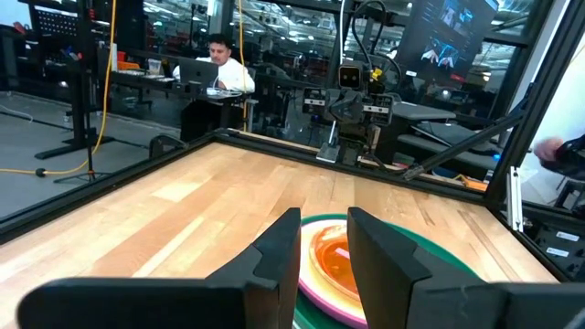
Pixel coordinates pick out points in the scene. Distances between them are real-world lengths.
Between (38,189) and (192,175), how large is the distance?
2.018 meters

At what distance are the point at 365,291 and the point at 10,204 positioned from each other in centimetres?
238.5

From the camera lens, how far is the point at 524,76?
2.842 meters

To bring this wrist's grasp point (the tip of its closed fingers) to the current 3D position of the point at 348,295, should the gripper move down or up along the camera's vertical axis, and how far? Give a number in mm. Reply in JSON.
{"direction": "down", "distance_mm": 108}

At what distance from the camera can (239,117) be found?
2511 mm

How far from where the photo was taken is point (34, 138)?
8.871 feet

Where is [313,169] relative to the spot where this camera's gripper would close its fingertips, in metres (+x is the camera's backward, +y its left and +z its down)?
(-0.641, -0.035, -0.014)

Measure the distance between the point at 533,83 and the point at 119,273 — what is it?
2.743ft

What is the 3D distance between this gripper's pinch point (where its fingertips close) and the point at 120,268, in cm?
30.6

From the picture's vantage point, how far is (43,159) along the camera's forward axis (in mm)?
2350

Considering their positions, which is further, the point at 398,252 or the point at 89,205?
the point at 89,205

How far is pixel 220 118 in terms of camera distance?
2.455 metres

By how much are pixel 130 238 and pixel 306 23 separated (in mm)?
3380

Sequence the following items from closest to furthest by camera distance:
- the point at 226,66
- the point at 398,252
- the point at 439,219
1. the point at 398,252
2. the point at 439,219
3. the point at 226,66

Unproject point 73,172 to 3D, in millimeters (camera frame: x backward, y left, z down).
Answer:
(-2230, 1686, 36)

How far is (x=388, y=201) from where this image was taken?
2.118ft

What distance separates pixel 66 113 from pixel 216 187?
141.09 inches

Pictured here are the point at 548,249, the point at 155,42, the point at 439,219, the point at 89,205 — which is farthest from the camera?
the point at 155,42

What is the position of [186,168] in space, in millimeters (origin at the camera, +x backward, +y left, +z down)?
(-610, 223, 2)

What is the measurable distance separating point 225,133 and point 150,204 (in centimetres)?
41.5

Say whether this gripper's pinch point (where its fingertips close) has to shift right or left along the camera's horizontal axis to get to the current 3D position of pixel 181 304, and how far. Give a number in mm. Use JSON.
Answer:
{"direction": "left", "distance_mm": 24}

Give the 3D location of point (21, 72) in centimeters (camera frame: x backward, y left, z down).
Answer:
(-349.7, 326.3, -113.2)

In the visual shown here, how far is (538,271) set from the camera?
1.569 ft

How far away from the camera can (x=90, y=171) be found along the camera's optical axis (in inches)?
85.90

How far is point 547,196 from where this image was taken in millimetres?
3039

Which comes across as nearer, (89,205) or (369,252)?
(369,252)

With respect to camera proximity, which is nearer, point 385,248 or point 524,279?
point 385,248
